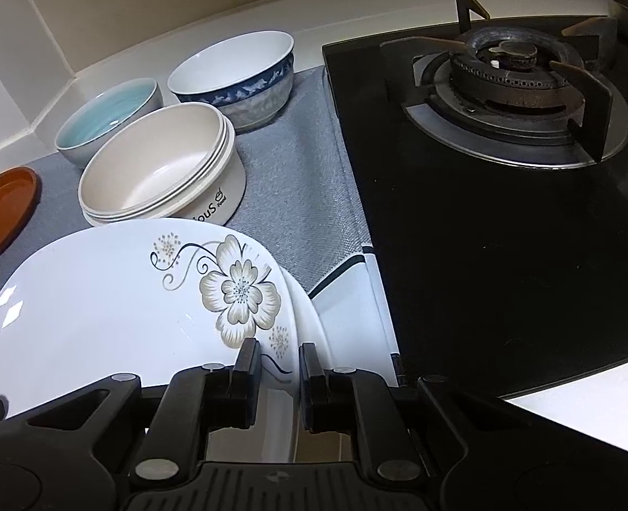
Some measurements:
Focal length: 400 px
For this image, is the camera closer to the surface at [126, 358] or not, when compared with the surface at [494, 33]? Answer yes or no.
yes
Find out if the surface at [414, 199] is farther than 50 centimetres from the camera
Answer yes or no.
no
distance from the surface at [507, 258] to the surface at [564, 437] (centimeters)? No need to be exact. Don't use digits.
sixteen centimetres
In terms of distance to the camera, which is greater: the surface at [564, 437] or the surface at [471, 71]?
the surface at [471, 71]
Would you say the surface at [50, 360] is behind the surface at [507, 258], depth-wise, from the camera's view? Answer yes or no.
no
